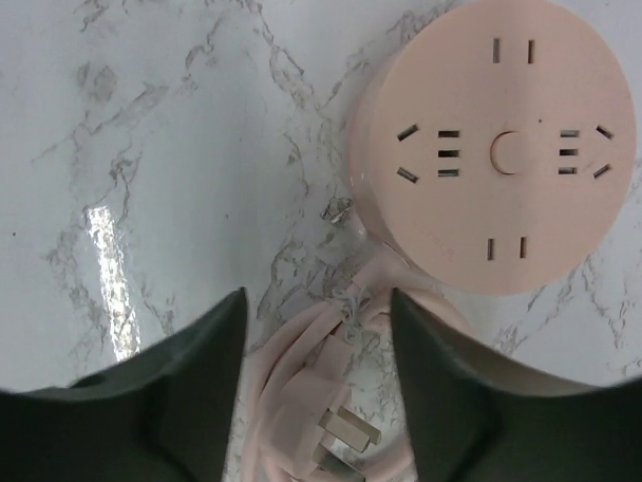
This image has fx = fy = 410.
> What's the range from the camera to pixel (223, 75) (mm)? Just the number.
148
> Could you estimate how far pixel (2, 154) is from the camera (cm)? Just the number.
14.0
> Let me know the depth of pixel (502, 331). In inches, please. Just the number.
7.1
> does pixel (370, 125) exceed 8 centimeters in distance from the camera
Yes.
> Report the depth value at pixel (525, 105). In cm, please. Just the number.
13.9
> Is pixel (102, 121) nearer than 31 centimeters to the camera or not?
Yes.
